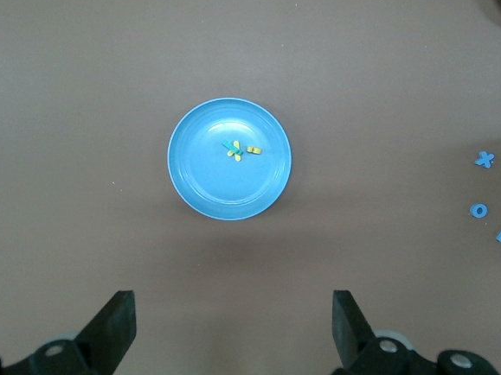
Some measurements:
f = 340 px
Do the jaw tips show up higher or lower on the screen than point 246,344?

Higher.

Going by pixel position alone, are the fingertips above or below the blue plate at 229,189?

Below.

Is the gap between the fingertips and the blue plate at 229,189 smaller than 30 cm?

No.

